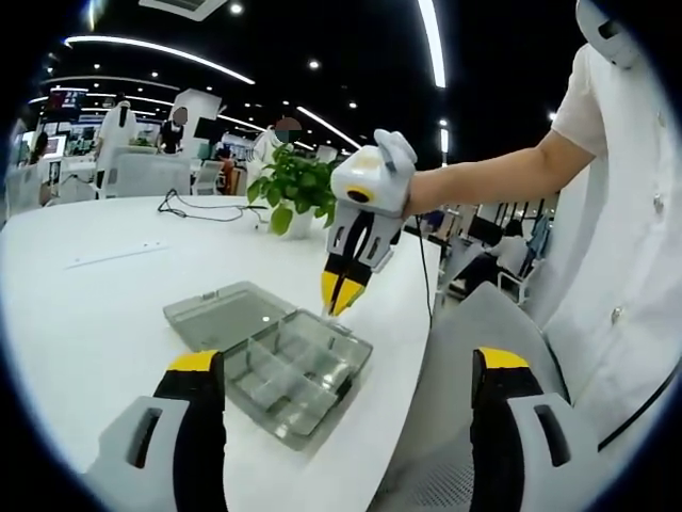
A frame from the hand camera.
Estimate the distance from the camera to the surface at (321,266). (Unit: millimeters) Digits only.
604
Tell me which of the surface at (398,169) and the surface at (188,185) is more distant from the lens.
surface at (188,185)
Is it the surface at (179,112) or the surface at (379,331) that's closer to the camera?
surface at (379,331)
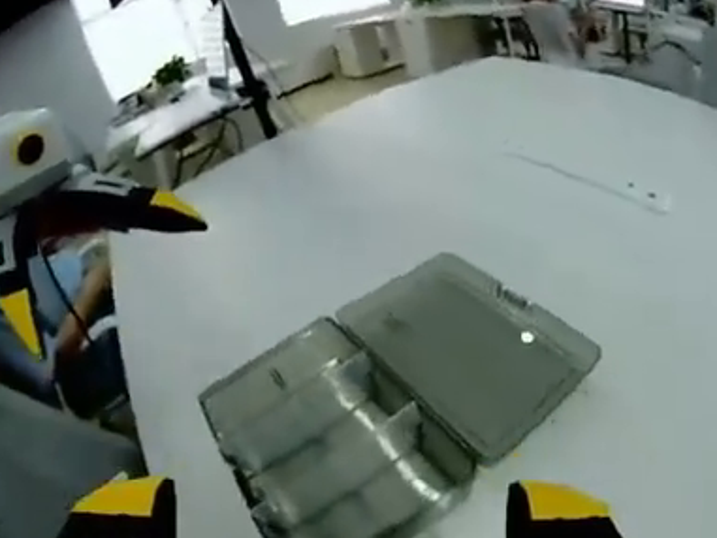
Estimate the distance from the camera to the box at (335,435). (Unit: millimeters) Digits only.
261
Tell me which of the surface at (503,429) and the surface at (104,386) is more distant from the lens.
surface at (104,386)
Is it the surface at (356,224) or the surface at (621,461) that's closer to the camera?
surface at (621,461)
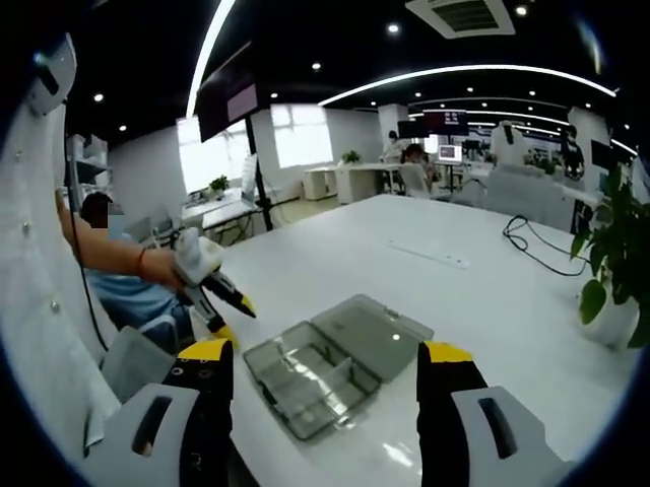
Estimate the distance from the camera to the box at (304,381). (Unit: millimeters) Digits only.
264
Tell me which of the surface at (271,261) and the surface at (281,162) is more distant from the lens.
surface at (281,162)
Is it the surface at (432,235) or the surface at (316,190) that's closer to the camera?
surface at (432,235)
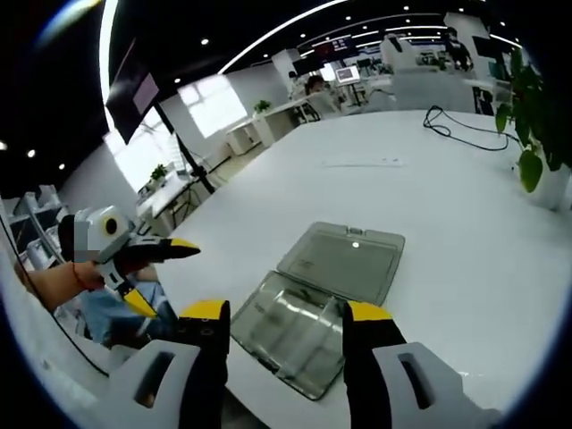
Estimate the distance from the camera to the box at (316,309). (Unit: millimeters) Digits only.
241
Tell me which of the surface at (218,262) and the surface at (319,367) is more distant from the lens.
surface at (218,262)
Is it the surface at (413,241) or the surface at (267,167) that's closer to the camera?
surface at (413,241)
